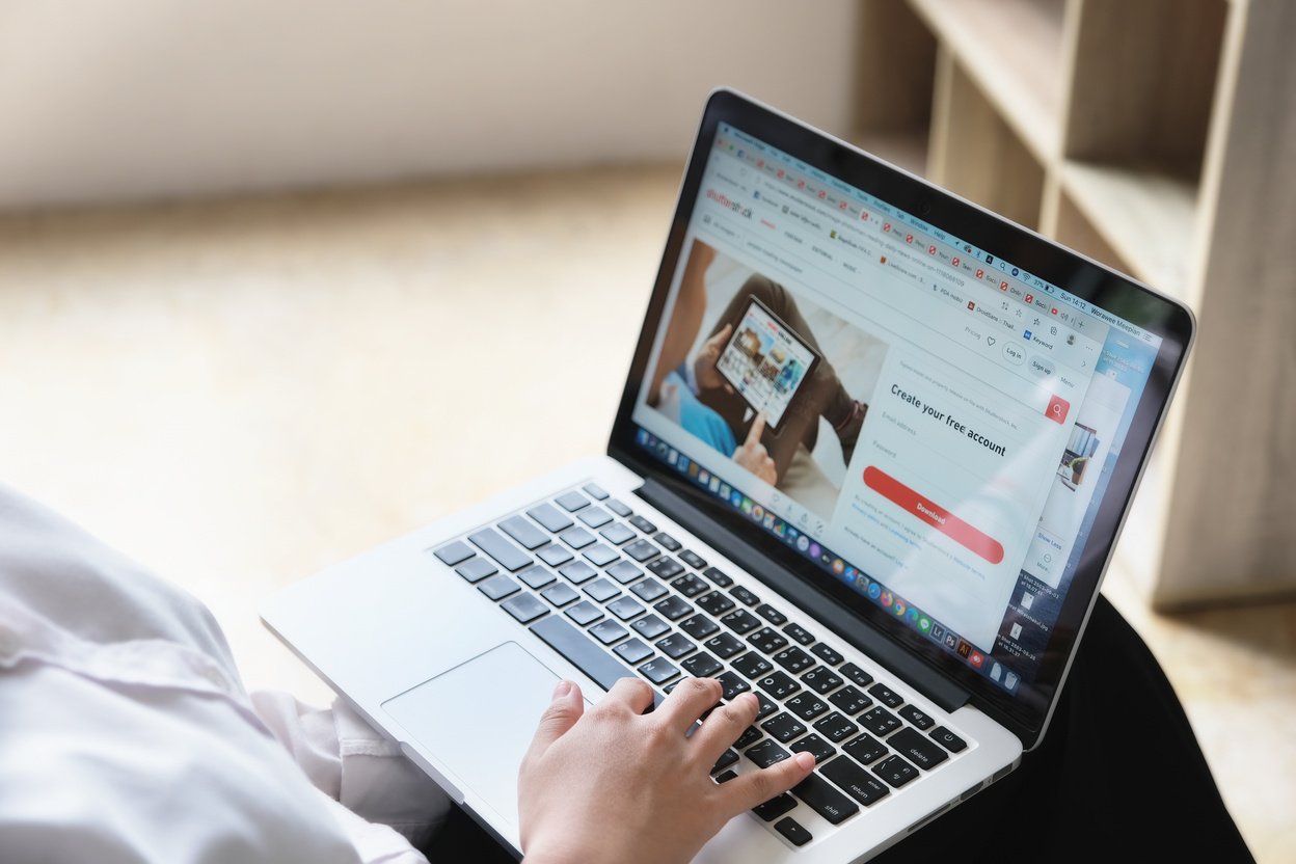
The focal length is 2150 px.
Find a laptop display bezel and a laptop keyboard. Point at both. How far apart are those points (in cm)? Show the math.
Laptop display bezel: pixel (997, 244), depth ≈ 101.0 cm
Laptop keyboard: pixel (701, 635), depth ≈ 107.0 cm
Offset across the image ≈ 23.4 cm
Depth offset = 107.0 - 101.0 = 6.0 cm
Total distance = √(offset across the image² + depth offset²) = √(23.4² + 6.0²) = 24.2 cm
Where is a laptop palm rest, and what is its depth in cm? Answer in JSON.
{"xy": [480, 719], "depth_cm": 102.8}
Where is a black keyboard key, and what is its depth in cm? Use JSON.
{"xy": [579, 650], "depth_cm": 106.2}
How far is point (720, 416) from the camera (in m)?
1.14
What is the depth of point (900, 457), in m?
1.05
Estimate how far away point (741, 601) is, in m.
1.09
